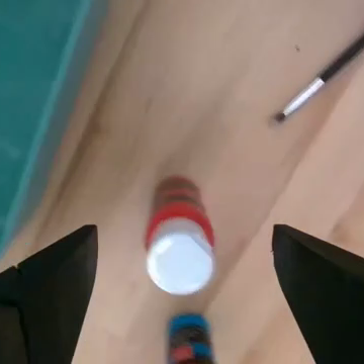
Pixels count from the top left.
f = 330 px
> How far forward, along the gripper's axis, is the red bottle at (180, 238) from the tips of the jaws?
1.9 cm ahead.
